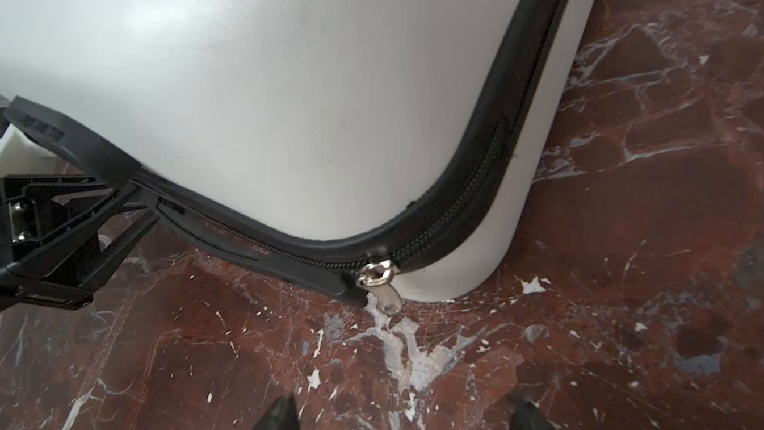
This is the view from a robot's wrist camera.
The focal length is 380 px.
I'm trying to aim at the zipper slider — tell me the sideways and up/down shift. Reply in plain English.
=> 0.6 centimetres to the left and 0.2 centimetres up, then it's aligned.
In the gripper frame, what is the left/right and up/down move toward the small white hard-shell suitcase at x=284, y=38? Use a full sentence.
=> Move the gripper 2.2 centimetres to the left and 7.9 centimetres up.
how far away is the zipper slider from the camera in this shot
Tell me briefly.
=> Around 13.7 centimetres.
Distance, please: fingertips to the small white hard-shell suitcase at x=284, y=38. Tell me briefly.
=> Roughly 8.5 centimetres.
